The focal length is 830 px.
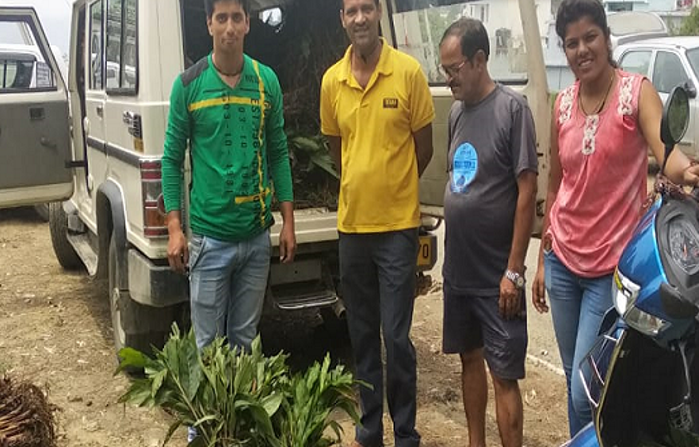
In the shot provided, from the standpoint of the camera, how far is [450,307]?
3.64m

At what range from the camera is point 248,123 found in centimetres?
388

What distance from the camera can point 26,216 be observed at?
38.3 feet

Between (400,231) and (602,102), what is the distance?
104 cm

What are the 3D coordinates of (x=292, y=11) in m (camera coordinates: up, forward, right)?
(1.46, 5.81, -0.39)

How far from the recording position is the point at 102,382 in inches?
207

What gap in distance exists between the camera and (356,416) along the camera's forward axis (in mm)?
3530

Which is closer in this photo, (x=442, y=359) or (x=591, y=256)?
(x=591, y=256)

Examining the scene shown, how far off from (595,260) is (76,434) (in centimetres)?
290

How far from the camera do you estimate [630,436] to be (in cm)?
267

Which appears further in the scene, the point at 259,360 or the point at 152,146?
the point at 152,146

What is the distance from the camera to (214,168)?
3834 mm

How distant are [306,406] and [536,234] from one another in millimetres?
1399

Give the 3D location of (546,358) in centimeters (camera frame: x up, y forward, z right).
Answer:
(-91, 560, 133)

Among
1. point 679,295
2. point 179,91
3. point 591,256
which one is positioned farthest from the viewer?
point 179,91

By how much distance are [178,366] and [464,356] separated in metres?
1.27

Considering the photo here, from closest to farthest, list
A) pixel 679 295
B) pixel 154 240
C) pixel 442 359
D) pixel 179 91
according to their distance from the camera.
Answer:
pixel 679 295 → pixel 179 91 → pixel 154 240 → pixel 442 359

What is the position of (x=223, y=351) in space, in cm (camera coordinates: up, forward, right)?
(-53, 343, -52)

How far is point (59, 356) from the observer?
5768 mm

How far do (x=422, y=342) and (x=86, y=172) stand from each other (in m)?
3.09

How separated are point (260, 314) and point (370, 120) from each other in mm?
1232

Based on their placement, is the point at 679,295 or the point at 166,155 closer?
the point at 679,295

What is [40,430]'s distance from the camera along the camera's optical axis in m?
4.06
